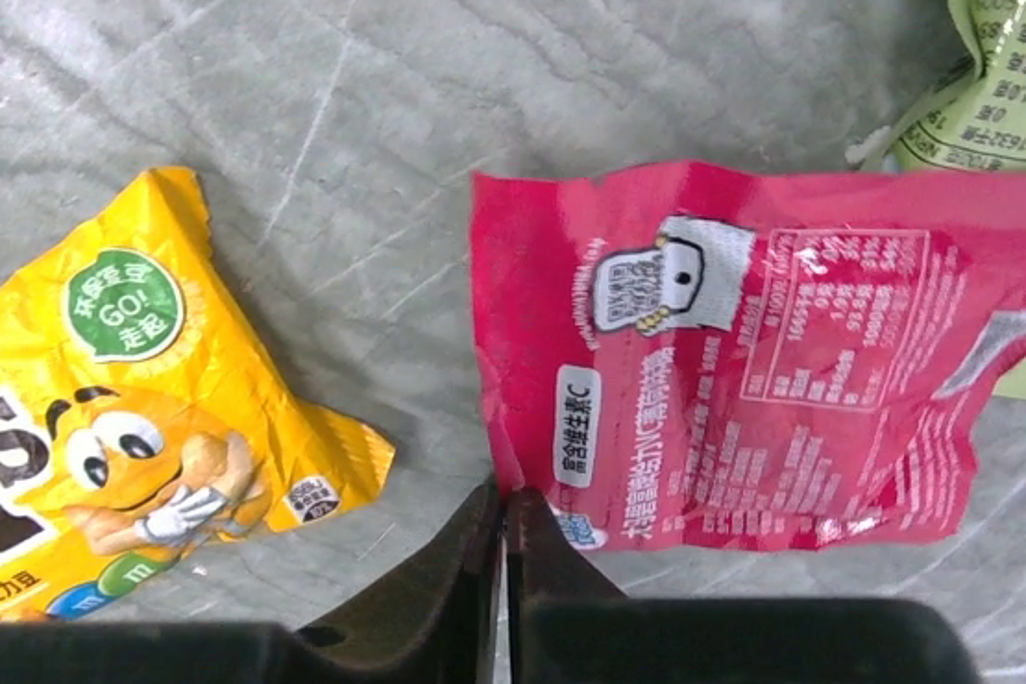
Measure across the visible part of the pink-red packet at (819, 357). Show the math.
Actual size: about 9.3 cm
Edge pixels: (478, 354), (1018, 359)
Size in the image = sqrt((1018 - 478)^2 + (359 - 354)^2) = 540 px
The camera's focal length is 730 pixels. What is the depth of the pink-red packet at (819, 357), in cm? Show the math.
Depth = focal length * actual size / size in the image = 730 * 9.3 / 540 = 12.6 cm
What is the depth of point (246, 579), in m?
0.156
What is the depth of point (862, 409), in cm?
12.6
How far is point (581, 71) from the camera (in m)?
0.108
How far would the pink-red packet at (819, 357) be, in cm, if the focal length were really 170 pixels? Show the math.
Depth = focal length * actual size / size in the image = 170 * 9.3 / 540 = 2.9 cm
